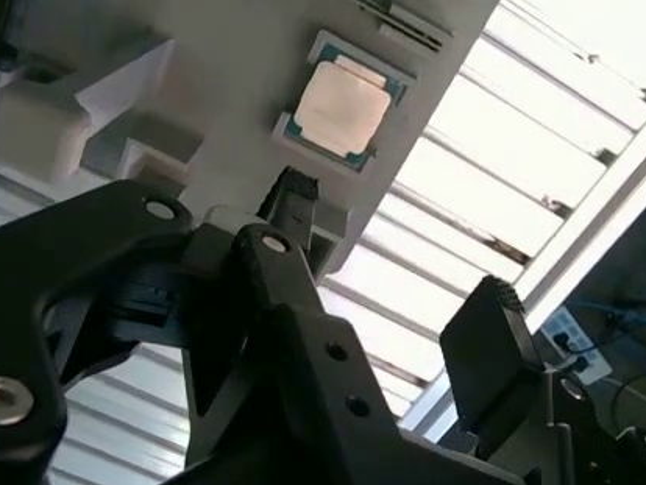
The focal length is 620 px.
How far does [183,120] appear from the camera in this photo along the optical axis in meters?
0.36

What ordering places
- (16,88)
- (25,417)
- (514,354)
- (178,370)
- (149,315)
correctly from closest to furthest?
(25,417), (149,315), (514,354), (16,88), (178,370)

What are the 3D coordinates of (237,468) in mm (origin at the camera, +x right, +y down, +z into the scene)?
(-10, 27, 73)

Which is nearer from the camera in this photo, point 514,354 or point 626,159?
point 514,354

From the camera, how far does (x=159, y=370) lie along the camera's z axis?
453 millimetres

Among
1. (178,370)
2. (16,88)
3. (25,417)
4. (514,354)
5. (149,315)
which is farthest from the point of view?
(178,370)

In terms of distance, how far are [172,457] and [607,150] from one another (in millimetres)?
393

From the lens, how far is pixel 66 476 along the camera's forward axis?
51.2cm

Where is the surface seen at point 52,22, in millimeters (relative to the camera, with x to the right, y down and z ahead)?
(-144, -116, 341)

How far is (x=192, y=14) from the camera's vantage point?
13.12 inches

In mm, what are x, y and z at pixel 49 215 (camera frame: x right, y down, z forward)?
(-41, -4, 95)

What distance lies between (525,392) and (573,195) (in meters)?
0.27

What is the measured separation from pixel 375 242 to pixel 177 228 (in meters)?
0.29

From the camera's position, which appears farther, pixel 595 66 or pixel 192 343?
pixel 595 66

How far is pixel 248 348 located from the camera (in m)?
0.10

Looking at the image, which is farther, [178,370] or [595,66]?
[178,370]

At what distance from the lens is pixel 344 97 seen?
331 mm

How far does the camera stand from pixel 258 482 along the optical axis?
0.238ft

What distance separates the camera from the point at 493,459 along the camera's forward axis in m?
0.11

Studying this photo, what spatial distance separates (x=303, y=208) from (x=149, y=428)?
0.40 meters

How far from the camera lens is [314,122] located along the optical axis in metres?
0.34

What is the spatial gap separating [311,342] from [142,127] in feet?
0.95

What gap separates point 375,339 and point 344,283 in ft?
0.16
